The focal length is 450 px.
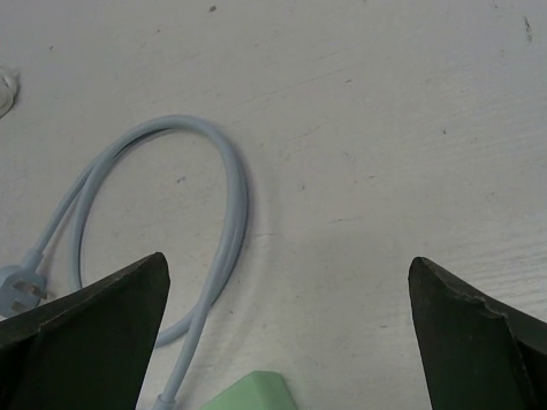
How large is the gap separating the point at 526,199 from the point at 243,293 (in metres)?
0.154

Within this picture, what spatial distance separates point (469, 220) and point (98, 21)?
0.390 m

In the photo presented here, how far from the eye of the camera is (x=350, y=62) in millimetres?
270

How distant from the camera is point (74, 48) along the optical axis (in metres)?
0.446

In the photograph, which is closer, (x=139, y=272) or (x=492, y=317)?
(x=492, y=317)

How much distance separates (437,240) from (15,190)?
0.374 meters

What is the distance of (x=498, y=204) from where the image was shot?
199 millimetres

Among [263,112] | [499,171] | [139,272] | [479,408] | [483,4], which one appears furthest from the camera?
[263,112]

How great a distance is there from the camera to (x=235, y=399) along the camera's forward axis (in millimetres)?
209

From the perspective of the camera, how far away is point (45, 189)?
0.395m

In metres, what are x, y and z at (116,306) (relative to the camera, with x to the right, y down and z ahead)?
(-0.038, 0.025, 0.113)

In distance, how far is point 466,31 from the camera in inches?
9.30

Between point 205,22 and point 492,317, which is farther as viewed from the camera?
point 205,22

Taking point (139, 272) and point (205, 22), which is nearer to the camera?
point (139, 272)

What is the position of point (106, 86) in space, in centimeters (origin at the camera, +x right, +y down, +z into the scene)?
(-14.1, -10.0, 39.7)

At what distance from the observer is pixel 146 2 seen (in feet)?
1.336

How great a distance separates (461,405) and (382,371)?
0.111 m

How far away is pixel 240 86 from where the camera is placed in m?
0.313

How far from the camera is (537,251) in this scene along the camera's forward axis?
185mm

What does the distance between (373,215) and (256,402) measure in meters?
0.107

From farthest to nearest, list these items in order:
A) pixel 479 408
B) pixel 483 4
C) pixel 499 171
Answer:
pixel 483 4, pixel 499 171, pixel 479 408

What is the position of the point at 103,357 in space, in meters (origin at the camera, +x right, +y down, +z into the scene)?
(-0.039, 0.035, 0.105)

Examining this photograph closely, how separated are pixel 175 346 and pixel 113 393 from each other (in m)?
0.165
